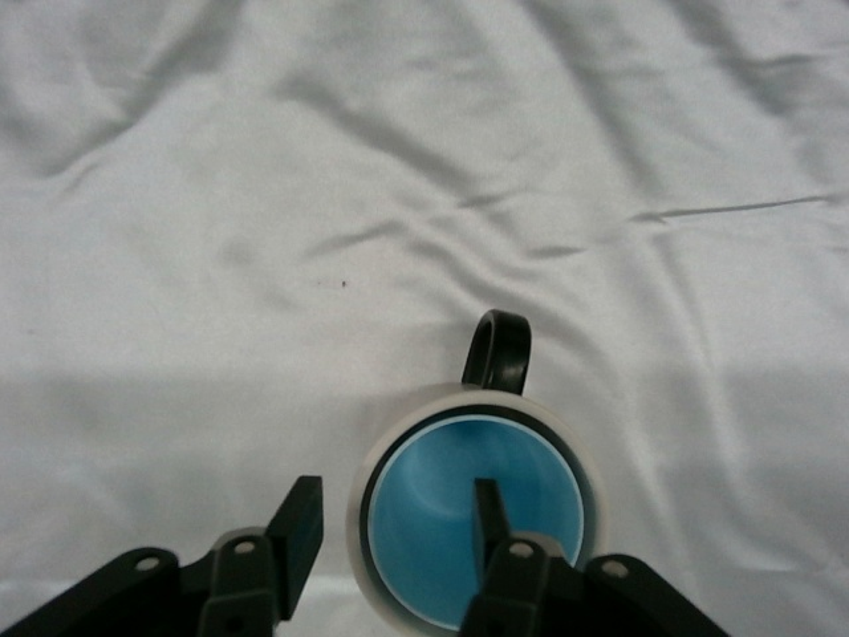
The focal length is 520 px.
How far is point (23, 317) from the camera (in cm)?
25.6
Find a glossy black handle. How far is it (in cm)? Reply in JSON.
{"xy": [499, 351], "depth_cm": 20.0}
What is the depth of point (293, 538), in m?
0.129
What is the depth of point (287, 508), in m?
0.136
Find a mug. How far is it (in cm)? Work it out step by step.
Position in the image: (414, 544)
Edge pixels: (348, 537), (561, 423)
Apparent size = √((561 − 348)² + (537 − 423)²) = 242 px
Actual size ≈ 8.6 cm
Distance from the camera = focal length × actual size / apparent size = 520 × 8.6 / 242 = 18.5 cm
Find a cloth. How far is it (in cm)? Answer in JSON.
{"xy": [272, 205], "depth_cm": 26.4}
